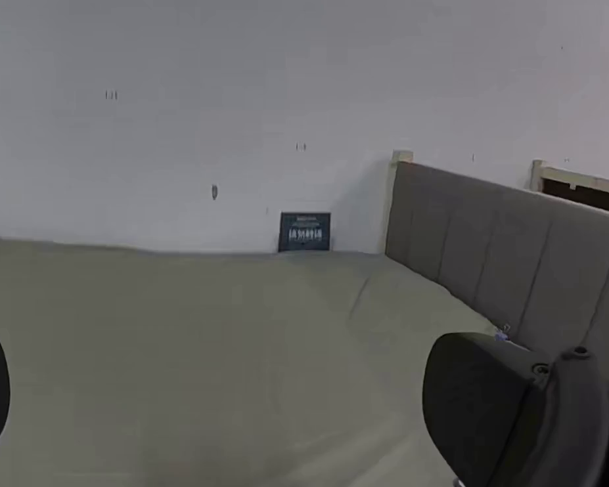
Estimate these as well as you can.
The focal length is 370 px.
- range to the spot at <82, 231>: 103 cm
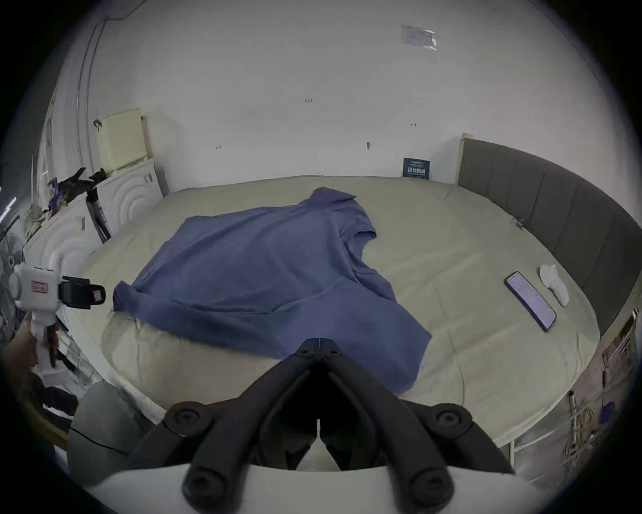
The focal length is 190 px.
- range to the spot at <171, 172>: 114 cm
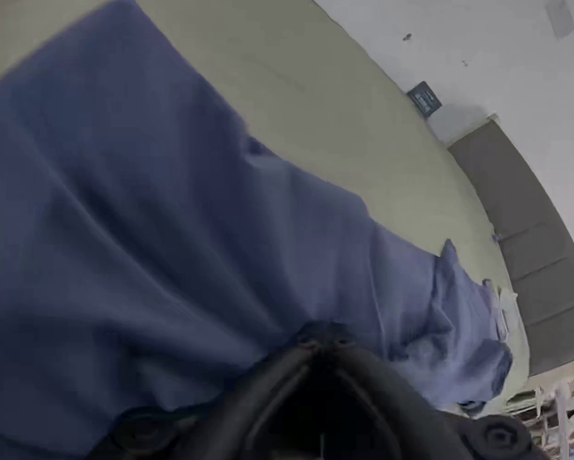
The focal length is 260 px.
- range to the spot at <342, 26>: 81 cm
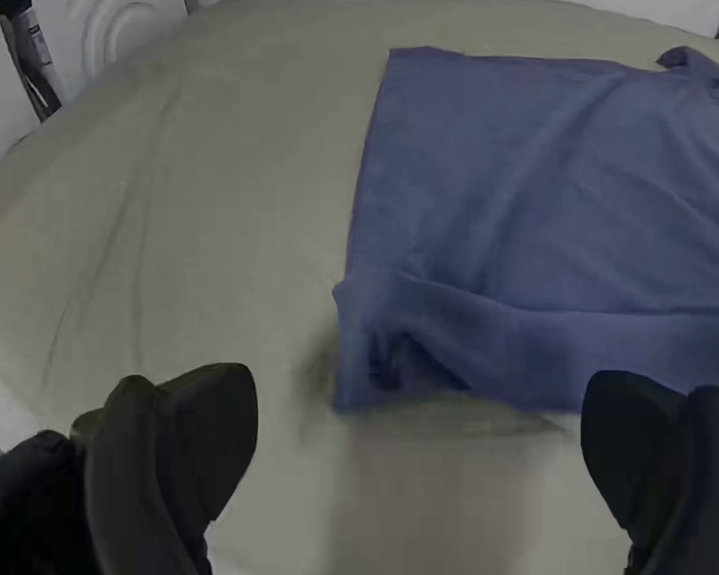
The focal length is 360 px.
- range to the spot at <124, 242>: 29 cm
